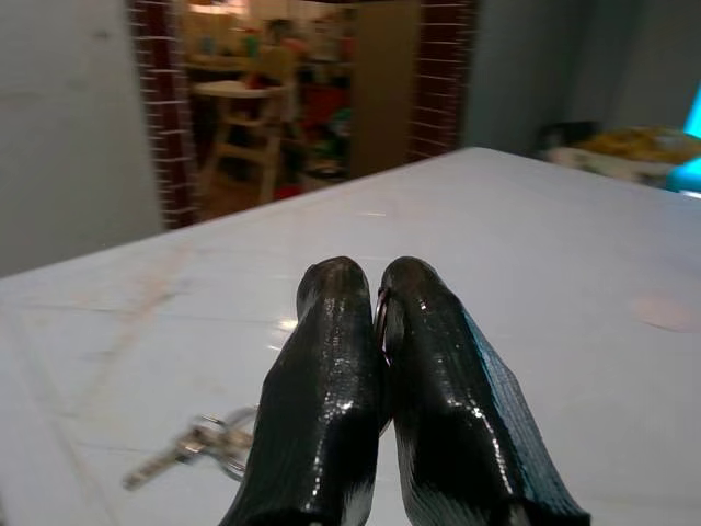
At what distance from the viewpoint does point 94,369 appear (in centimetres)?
27.0

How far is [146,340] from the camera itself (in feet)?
0.98

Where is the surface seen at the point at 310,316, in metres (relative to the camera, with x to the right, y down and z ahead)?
(-0.007, 0.009, 0.074)

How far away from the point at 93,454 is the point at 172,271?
0.631 ft

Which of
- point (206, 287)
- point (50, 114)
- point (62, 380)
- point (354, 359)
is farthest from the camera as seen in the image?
point (50, 114)

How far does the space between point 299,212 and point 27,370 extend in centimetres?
31.9

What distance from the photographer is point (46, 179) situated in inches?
31.68

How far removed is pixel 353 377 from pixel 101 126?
926 mm

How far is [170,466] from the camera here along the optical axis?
210 millimetres

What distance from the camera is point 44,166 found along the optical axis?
802 mm

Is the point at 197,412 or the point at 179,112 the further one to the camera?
the point at 179,112

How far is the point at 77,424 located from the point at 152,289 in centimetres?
14.0

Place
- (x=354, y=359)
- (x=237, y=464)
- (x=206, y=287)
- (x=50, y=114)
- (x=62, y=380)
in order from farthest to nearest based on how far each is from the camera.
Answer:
(x=50, y=114) > (x=206, y=287) > (x=62, y=380) > (x=237, y=464) > (x=354, y=359)

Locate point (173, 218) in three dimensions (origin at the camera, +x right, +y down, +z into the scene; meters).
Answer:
(-0.356, -0.085, 0.889)

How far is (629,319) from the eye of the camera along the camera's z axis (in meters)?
0.34

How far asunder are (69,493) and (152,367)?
3.32 inches

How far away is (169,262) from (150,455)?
21.7cm

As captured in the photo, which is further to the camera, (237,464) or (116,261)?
(116,261)

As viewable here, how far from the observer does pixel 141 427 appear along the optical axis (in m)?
0.23

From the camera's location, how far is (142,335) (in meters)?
0.30

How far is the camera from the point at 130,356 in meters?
0.28

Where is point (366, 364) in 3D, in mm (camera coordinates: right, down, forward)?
(2, 15, 64)

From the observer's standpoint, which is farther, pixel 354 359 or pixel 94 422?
pixel 94 422
